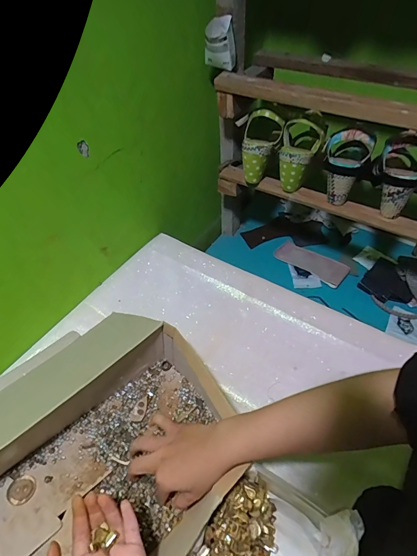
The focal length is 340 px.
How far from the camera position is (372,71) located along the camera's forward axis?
551 mm

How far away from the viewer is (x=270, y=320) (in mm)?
635

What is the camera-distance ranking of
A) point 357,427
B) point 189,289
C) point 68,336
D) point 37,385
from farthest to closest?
point 189,289
point 68,336
point 37,385
point 357,427

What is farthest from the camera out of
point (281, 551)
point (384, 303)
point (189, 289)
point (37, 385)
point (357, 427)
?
point (384, 303)

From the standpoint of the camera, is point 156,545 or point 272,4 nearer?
point 156,545

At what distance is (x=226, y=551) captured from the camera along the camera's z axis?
1.229 feet

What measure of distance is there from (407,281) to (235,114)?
556 mm

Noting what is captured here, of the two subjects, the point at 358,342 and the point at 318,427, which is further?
the point at 358,342

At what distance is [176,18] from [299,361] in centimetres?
61.9

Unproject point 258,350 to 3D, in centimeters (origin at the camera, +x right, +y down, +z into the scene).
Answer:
(8.8, 12.8, 60.4)

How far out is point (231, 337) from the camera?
2.036 feet

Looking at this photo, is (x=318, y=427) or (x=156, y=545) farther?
(x=156, y=545)

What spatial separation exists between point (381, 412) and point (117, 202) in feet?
1.754

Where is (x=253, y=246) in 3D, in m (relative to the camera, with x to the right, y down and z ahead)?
(0.127, -0.091, 0.972)

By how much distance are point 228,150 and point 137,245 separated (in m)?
0.305

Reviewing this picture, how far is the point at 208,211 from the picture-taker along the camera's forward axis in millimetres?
949

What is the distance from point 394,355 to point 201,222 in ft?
1.920

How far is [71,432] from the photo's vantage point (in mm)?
497

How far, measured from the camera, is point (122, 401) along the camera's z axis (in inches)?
20.98

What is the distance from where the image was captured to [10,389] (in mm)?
537

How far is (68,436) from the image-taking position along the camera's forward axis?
19.39 inches

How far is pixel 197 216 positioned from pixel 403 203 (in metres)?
0.510

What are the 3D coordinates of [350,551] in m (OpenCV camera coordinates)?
(0.148, 0.285, 0.357)
